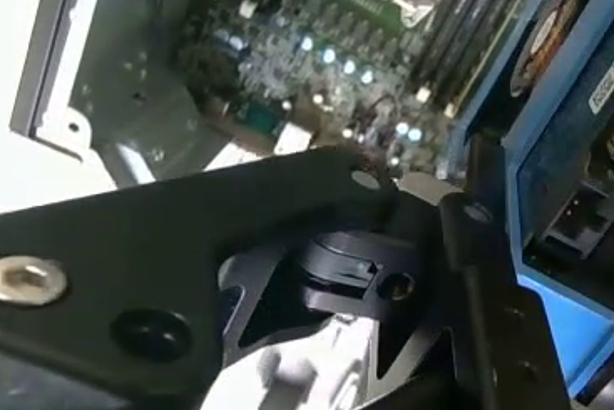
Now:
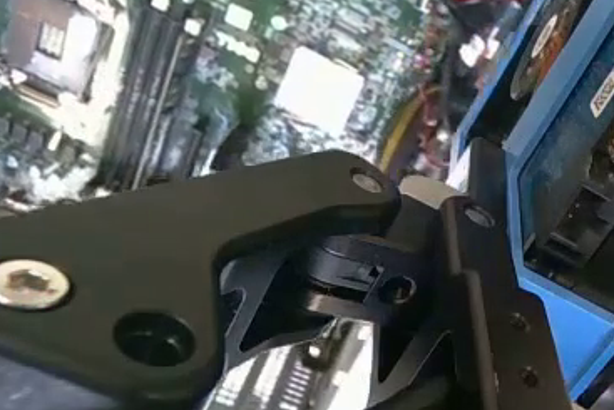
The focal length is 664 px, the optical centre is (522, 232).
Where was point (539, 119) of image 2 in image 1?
moved
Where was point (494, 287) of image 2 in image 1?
on the gripper
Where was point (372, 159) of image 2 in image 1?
out of view
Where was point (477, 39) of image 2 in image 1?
out of view
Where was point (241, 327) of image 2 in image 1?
on the gripper
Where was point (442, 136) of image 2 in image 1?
out of view
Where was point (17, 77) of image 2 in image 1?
out of view
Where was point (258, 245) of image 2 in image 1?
on the gripper
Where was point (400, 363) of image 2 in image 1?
on the gripper
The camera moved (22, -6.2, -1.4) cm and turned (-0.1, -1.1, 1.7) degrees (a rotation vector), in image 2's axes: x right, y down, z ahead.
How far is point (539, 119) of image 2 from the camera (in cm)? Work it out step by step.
Same point in image 1: it moved, so can't triangulate
Depth by eye ≈ 14.5 cm
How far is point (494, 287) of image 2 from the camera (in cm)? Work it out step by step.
Same point in image 1: it moves with the camera, so can't triangulate
Depth by eye ≈ 9.5 cm
